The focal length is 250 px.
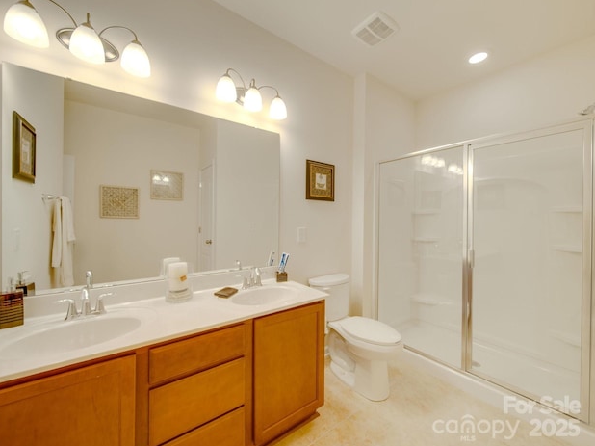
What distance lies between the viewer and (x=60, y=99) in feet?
3.87

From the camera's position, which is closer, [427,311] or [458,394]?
[458,394]

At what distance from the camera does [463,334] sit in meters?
1.98

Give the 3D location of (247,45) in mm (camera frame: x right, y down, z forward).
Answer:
(-359, -1279, 1763)

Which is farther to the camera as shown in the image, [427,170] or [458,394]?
[427,170]

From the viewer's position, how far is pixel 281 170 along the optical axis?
1.96 m

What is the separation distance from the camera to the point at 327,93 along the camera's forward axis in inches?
88.8

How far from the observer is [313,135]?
2.15m

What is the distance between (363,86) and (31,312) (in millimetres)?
2853

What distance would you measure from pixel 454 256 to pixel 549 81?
5.42 ft

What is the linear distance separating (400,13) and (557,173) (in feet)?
5.71

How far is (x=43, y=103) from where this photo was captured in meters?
1.15

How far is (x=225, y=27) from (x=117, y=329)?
1.93 m

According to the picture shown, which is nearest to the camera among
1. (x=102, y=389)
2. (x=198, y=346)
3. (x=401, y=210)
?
(x=102, y=389)

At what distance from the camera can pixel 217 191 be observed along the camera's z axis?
1645 millimetres

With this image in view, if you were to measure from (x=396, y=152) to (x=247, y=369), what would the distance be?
2545 millimetres

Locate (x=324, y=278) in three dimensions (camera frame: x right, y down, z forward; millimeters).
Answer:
(235, 479, 2125)

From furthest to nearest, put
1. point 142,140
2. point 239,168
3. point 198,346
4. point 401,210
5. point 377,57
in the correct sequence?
point 401,210, point 377,57, point 239,168, point 142,140, point 198,346

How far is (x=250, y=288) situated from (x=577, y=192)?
2.47m

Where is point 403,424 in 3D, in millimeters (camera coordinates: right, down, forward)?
(654, 1237, 1532)

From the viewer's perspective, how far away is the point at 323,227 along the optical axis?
2238 millimetres

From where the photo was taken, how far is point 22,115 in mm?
1102
